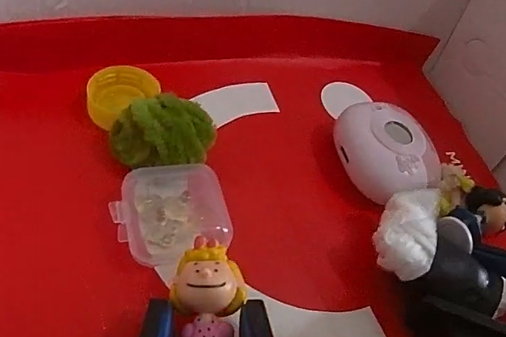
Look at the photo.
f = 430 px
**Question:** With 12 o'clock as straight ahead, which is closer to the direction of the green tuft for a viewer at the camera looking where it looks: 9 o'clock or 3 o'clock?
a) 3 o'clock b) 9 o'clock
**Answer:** b) 9 o'clock

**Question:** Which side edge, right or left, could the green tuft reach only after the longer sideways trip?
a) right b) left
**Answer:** a) right

